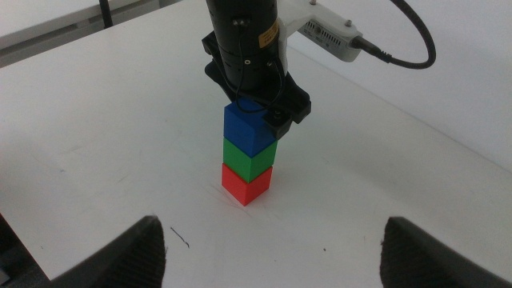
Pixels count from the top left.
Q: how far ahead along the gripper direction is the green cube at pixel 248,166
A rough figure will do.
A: ~0.31 m.
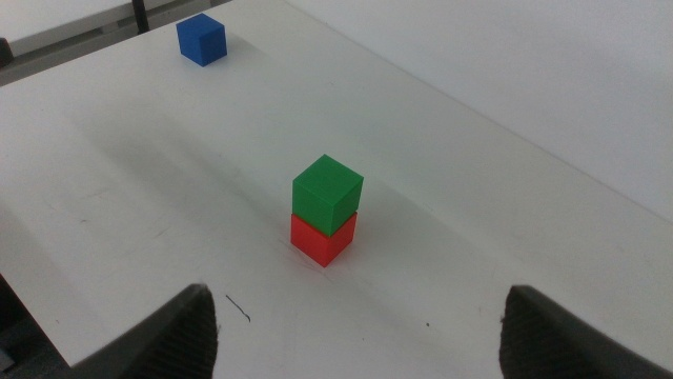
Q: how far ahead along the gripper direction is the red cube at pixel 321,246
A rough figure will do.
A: ~0.34 m.
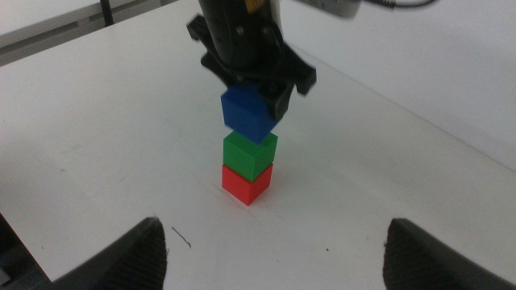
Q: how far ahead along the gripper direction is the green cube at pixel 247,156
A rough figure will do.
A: ~0.31 m.
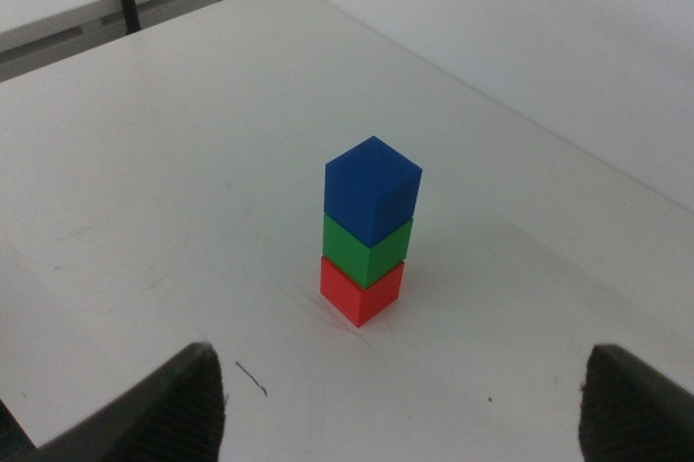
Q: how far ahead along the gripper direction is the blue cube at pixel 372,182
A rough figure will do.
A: ~0.30 m.
